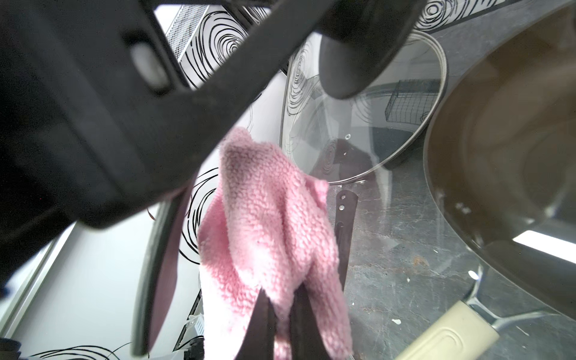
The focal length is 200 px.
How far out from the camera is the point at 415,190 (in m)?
0.327

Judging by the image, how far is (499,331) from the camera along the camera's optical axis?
160mm

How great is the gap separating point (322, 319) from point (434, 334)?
167 mm

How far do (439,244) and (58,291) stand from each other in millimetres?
772

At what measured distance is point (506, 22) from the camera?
331 millimetres

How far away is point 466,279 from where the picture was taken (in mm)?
247

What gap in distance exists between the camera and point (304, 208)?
0.088 m

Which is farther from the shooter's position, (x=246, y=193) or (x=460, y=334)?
(x=460, y=334)

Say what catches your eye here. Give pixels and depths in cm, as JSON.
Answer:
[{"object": "pink terry cloth", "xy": [268, 224], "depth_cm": 8.3}]

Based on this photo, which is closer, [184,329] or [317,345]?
[317,345]

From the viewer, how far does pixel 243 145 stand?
9.9cm

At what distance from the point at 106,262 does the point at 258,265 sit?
0.632m

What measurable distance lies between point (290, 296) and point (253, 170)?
0.164 feet

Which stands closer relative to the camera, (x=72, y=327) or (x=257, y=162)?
(x=257, y=162)

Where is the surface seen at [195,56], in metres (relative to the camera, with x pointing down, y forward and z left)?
(-0.330, 0.580, 0.251)

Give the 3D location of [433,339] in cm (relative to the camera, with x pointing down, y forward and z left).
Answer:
(12.9, 17.3, -13.0)

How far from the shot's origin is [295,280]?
8.1cm

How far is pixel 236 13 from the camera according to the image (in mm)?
615
